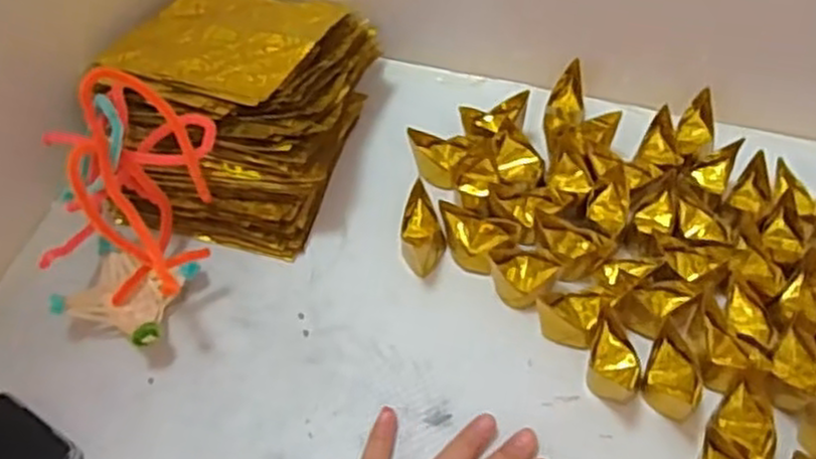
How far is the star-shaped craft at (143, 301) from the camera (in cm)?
53.1
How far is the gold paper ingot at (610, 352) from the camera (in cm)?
48.4
